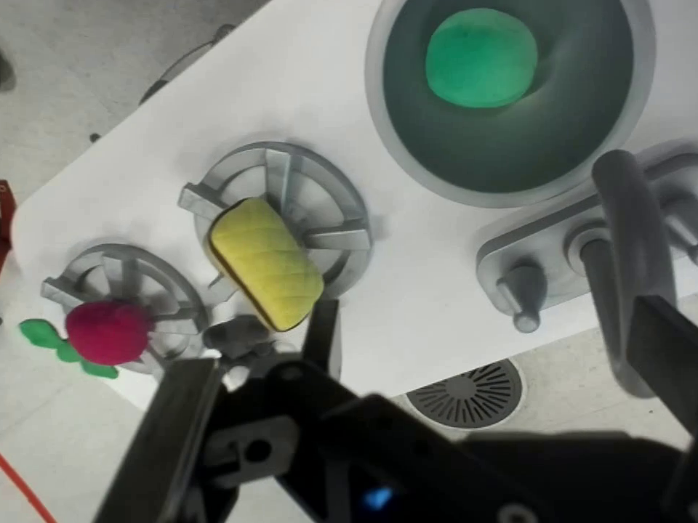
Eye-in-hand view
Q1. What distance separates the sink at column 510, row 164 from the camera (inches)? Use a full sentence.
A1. The picture puts the sink at column 510, row 164 at a depth of 14 inches.

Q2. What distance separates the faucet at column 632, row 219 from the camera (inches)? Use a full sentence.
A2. The picture puts the faucet at column 632, row 219 at a depth of 8 inches.

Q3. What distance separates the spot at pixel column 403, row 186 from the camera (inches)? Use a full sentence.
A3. The picture puts the spot at pixel column 403, row 186 at a depth of 15 inches.

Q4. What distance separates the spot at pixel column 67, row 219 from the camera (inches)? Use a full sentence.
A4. The picture puts the spot at pixel column 67, row 219 at a depth of 18 inches.

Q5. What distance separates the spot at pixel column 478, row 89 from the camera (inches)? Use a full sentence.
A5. The picture puts the spot at pixel column 478, row 89 at a depth of 13 inches.

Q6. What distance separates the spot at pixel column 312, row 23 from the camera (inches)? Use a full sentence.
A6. The picture puts the spot at pixel column 312, row 23 at a depth of 13 inches.

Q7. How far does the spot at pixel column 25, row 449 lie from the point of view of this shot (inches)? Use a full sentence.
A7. From the viewpoint of this photo, the spot at pixel column 25, row 449 is 61 inches away.

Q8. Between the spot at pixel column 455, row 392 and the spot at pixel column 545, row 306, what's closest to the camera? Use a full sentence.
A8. From the camera's viewpoint, the closer of the spot at pixel column 455, row 392 and the spot at pixel column 545, row 306 is the spot at pixel column 545, row 306.

